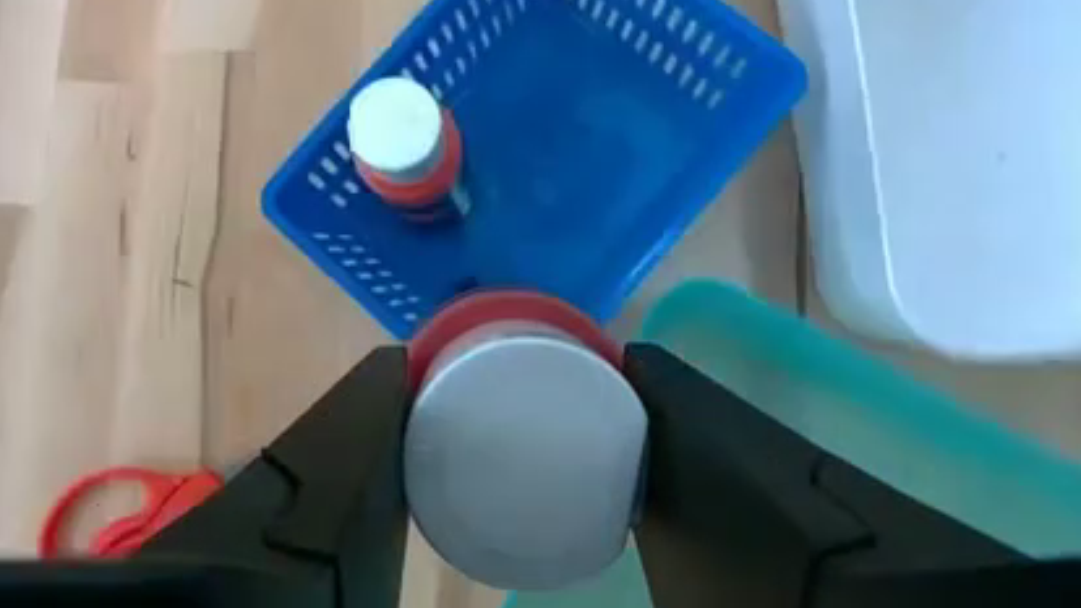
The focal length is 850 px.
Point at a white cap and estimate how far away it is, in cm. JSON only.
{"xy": [395, 121], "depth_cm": 23.5}
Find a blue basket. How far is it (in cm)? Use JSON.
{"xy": [617, 90], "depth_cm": 33.1}
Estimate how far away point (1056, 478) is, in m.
0.297
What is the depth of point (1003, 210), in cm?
31.1
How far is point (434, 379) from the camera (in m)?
0.087
